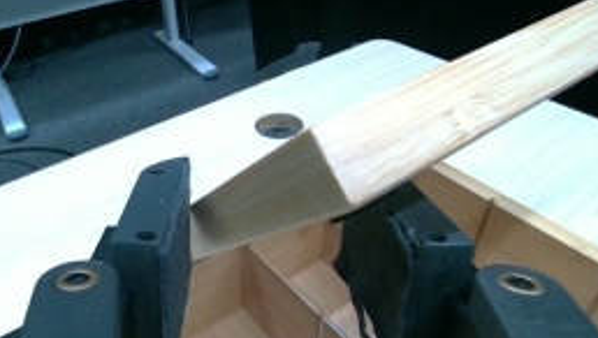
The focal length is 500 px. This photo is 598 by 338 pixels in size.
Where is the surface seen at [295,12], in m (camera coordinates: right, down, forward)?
(-0.016, -0.497, 1.622)

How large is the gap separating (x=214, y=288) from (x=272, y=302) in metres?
0.04

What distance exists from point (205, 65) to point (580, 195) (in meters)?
1.69

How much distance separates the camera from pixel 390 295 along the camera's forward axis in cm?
8.4

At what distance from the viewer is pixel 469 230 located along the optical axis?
338 mm

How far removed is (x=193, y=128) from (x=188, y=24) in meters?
1.84

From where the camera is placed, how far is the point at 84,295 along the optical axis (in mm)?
62

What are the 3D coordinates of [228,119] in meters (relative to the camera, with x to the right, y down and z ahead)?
(-0.076, -0.053, 0.532)

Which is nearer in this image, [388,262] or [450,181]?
[388,262]

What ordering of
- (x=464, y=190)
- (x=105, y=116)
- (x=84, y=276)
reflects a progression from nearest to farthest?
(x=84, y=276) → (x=464, y=190) → (x=105, y=116)

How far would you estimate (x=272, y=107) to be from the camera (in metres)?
0.55

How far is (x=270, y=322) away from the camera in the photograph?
30.8 cm

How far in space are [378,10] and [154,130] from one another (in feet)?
3.80

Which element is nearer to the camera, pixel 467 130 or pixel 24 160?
pixel 467 130

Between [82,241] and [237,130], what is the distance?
19.8 centimetres

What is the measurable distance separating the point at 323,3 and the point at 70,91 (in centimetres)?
100.7

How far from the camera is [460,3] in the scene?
4.172 feet

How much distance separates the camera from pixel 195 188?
438mm

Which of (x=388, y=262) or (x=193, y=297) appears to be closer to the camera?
(x=388, y=262)

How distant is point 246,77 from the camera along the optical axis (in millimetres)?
1981

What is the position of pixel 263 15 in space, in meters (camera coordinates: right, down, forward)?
(-0.118, -0.489, 1.606)

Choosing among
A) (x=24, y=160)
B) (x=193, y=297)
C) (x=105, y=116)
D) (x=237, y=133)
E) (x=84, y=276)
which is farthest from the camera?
(x=105, y=116)

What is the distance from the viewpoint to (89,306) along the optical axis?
0.06 metres
